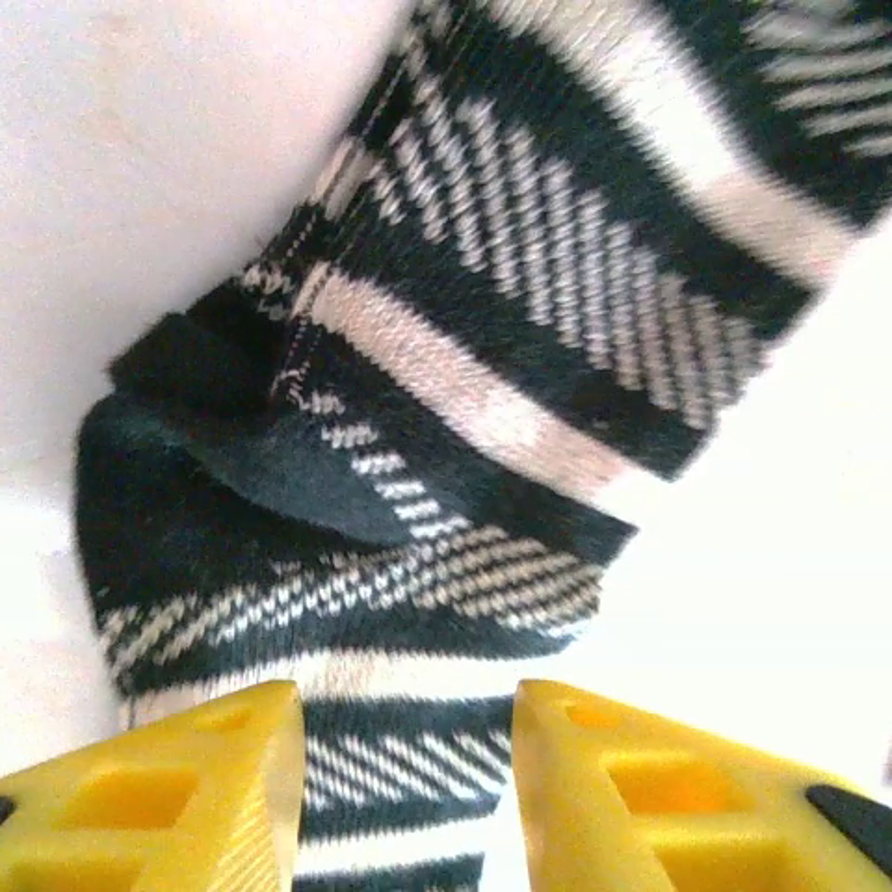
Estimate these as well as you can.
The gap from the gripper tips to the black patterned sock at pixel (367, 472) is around 41 millimetres.
